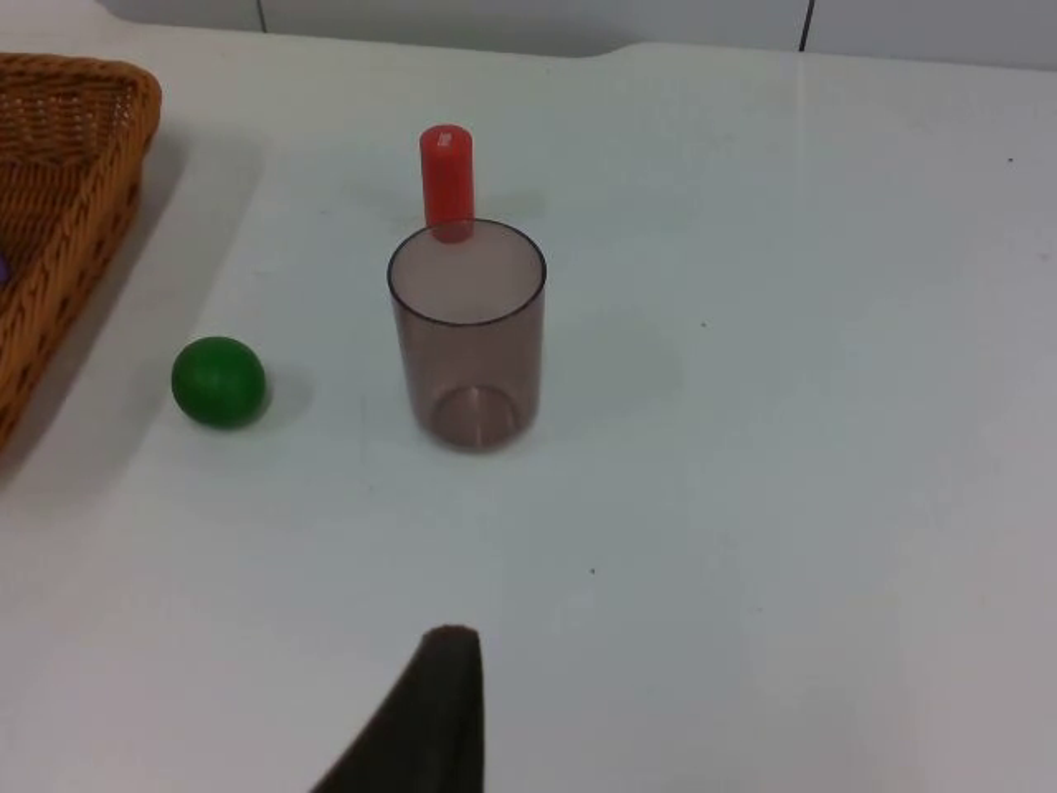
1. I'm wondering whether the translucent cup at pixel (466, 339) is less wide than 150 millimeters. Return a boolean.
True
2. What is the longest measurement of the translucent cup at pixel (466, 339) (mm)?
109 millimeters.
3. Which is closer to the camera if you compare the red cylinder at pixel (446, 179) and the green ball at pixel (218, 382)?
The green ball.
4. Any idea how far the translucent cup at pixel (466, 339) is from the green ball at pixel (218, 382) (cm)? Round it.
14 centimeters.
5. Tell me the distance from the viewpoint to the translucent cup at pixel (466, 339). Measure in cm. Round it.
42 centimeters.
